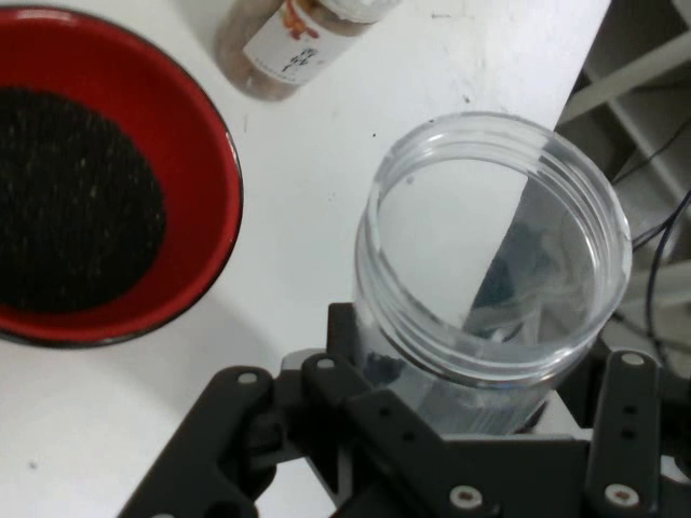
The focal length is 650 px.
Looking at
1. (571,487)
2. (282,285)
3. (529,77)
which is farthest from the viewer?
(529,77)

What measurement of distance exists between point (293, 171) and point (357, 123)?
69mm

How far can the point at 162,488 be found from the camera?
0.10m

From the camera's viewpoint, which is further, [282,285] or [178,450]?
[282,285]

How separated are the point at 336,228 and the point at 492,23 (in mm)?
264

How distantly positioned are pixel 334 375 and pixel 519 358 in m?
0.04

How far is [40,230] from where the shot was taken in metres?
0.29

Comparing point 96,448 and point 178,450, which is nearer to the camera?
point 178,450

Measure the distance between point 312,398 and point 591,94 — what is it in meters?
1.23

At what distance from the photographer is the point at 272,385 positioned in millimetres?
140

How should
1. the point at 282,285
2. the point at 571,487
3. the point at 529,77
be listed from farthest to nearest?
the point at 529,77 > the point at 282,285 > the point at 571,487

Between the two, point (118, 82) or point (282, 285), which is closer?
point (118, 82)

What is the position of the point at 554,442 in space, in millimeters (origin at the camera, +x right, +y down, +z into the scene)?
(37, 33, 118)

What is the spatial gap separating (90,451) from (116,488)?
22 mm

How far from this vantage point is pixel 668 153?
1309 millimetres

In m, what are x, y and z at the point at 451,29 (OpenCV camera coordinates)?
(0.085, -0.186, 0.533)

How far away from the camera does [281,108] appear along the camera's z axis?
16.66 inches

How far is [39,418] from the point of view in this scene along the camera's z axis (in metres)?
0.31

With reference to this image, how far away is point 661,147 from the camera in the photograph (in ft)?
4.25

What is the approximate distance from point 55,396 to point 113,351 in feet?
0.11

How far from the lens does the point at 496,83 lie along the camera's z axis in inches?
21.65

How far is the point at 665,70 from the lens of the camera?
1116 millimetres

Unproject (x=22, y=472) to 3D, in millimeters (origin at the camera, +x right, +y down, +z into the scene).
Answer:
(-148, 98, 301)
